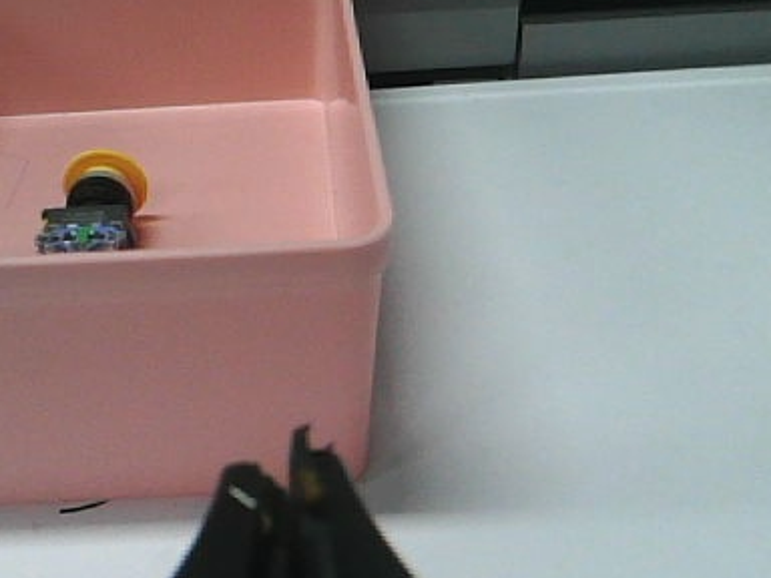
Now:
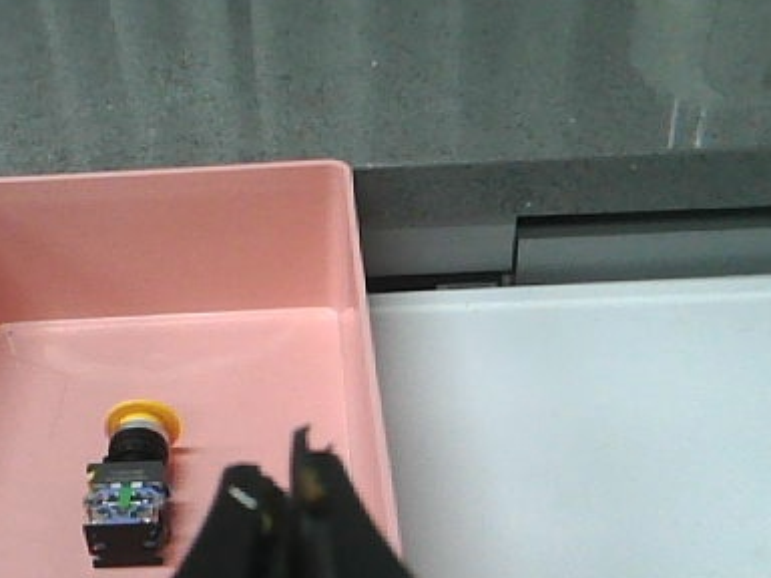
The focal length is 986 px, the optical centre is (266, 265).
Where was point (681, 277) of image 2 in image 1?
[700, 67]
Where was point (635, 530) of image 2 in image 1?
[653, 274]
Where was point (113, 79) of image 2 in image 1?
out of view
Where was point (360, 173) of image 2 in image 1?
out of view
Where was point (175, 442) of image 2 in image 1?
[143, 207]
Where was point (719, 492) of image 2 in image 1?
[747, 240]
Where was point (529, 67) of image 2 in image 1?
out of view
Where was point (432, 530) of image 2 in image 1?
[427, 280]
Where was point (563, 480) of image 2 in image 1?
[572, 235]
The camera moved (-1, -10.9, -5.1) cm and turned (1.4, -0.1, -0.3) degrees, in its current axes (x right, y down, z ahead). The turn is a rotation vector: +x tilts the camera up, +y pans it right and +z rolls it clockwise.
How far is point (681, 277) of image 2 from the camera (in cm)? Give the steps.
Match in image 1: (700, 67)
Lens distortion: small
Corrected for the turn = (700, 67) rotated by (-1.4, 0.1, 0.3) degrees = (701, 94)
Parallax in y = 94 - 277 = -183 px
Pixels from centre = 94 - 265 = -171 px
Depth = (focal length * move down - pixels from centre * move ahead) / parallax = (986 * (-10.9) - (-171) * (-5.1)) / (-183) = (-10747.4 - 872.1) / (-183) = -11619.5 / (-183) = 63.5 cm
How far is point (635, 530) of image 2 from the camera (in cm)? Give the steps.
Match in image 1: (653, 274)
Lens distortion: small
Corrected for the turn = (653, 274) rotated by (-1.4, 0.1, 0.3) degrees = (655, 300)
Parallax in y = 300 - 530 = -230 px
Pixels from centre = 300 - 265 = 35 px
Depth = (focal length * move down - pixels from centre * move ahead) / parallax = (986 * (-10.9) - 35 * (-5.1)) / (-230) = (-10747.4 - (-178.5)) / (-230) = -10568.9 / (-230) = 46.0 cm
